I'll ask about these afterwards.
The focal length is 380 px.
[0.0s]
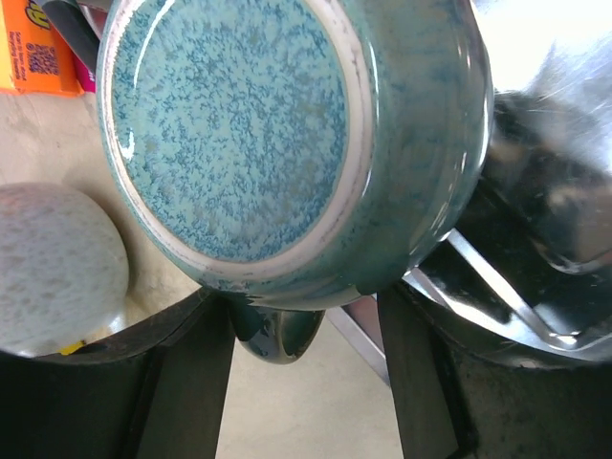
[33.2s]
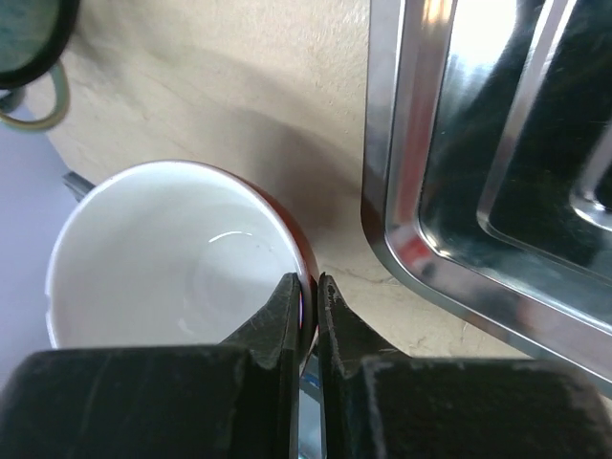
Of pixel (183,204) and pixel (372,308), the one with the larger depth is pixel (372,308).
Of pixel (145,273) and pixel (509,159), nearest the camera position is pixel (509,159).
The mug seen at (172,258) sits 197 mm from the camera.
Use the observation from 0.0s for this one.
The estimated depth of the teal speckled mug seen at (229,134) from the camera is 81 mm.
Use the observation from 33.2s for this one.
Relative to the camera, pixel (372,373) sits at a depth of 33 mm.
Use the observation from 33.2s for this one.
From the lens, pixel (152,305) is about 190 mm away.
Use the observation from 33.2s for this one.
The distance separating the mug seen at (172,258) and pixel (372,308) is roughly 117 mm.
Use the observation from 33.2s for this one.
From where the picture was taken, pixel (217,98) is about 187 mm away.
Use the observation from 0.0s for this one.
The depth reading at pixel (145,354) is 69 mm.
